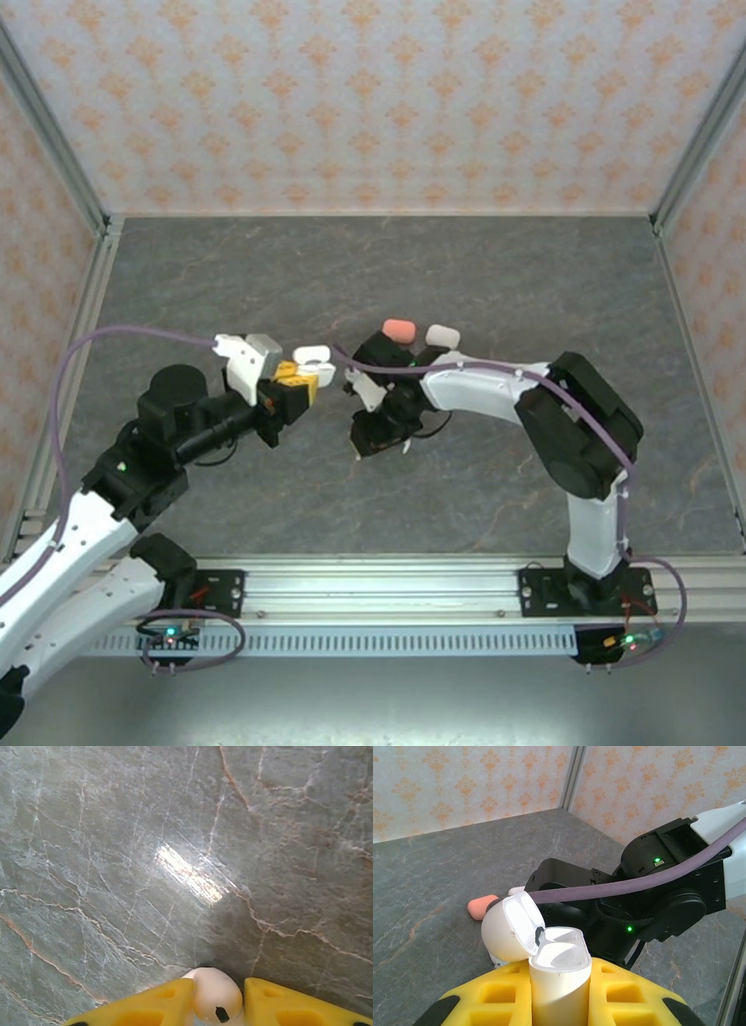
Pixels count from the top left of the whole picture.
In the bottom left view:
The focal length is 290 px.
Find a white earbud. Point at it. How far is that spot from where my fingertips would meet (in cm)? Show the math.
Where the fingertips would meet: at (219, 991), depth: about 9.3 cm
White earbud: at (213, 994), depth: about 8.5 cm
Ahead = object depth - fingertip depth = 8.5 - 9.3 = -0.8 cm
Right of the fingertips: about -0.2 cm
Down from the fingertips: about -0.2 cm
Distance = sqrt(ahead^2 + right^2 + down^2) = sqrt((-0.8)^2 + (-0.2)^2 + (-0.2)^2) = 0.8 cm
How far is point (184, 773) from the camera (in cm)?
8.2
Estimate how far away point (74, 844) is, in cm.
10.7
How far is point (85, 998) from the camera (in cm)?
12.9
